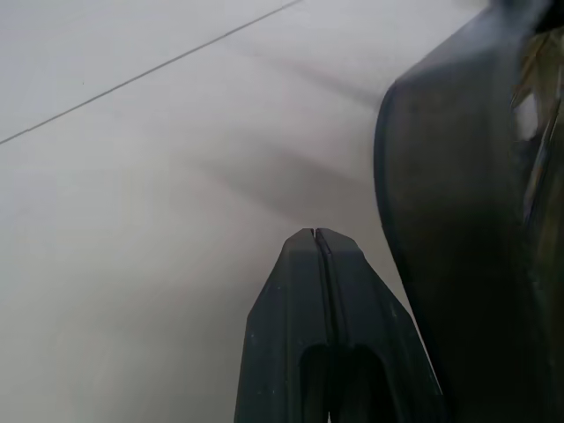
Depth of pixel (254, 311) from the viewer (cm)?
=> 6.6 centimetres
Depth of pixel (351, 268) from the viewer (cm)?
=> 7.1 centimetres
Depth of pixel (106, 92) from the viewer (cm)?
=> 17.5 centimetres
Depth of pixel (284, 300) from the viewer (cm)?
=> 6.4 centimetres
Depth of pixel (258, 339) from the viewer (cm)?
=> 6.1 centimetres
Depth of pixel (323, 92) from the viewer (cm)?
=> 18.8 centimetres
